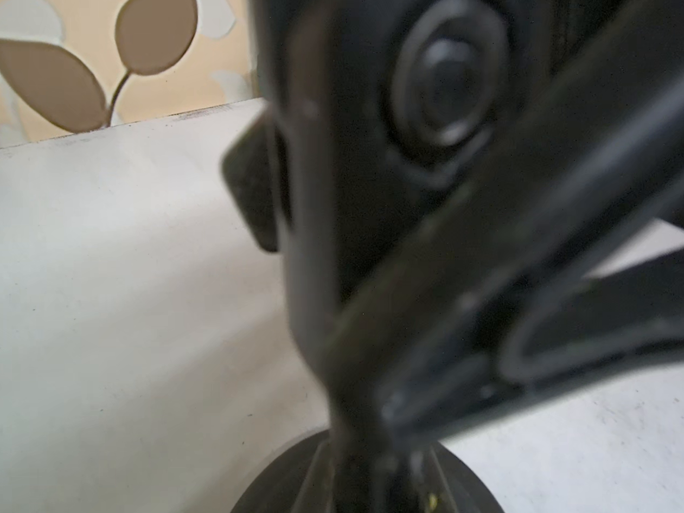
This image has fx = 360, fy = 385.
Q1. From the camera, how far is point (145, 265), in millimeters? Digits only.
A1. 252

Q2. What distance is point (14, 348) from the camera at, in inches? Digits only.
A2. 8.0

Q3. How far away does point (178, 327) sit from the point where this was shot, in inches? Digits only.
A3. 8.4

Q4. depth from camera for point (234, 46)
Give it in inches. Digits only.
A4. 19.5

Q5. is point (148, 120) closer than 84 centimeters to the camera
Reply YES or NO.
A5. YES

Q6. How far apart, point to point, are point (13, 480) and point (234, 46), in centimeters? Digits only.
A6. 48.3

